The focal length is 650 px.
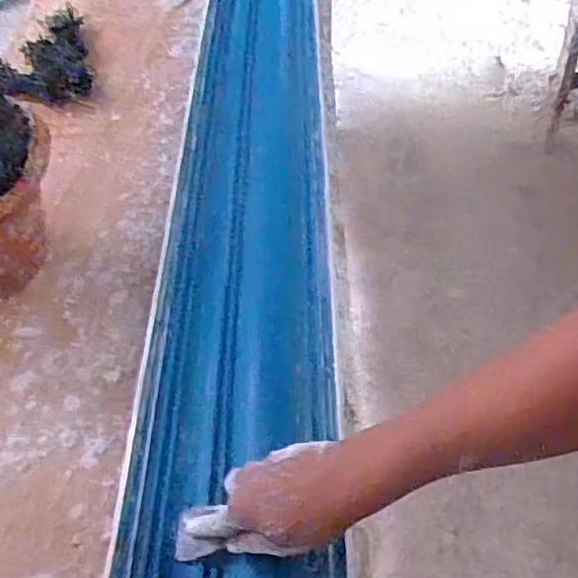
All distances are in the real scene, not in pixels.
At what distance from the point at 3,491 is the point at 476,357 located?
1.324 m

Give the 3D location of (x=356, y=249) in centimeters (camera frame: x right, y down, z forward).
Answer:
(19.2, -11.3, 184.8)

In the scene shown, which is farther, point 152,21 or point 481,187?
point 481,187

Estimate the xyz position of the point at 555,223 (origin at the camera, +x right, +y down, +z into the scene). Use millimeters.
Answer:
(827, -203, 2002)

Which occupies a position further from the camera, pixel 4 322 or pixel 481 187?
pixel 481 187

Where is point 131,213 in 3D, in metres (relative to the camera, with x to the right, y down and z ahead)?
(-0.219, -0.105, 0.923)

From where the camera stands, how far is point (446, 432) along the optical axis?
429mm

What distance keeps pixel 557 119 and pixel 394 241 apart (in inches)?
35.00

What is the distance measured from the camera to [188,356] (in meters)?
0.684

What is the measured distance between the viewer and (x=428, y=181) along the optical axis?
2.018m

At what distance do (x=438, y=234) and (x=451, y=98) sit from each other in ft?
2.637

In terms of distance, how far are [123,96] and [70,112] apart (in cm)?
9.6

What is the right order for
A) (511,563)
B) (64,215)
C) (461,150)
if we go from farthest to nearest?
(461,150)
(511,563)
(64,215)

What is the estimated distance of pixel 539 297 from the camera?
1836mm

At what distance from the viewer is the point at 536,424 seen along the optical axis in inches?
16.54

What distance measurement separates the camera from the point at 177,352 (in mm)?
683

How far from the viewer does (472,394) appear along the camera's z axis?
1.395 feet

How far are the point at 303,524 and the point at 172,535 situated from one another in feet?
0.496

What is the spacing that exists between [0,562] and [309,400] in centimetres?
32.2

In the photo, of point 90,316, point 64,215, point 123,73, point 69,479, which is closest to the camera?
point 69,479

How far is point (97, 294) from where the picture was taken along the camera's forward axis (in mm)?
824

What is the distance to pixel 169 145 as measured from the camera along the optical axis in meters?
1.014

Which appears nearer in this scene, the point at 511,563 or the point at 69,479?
the point at 69,479
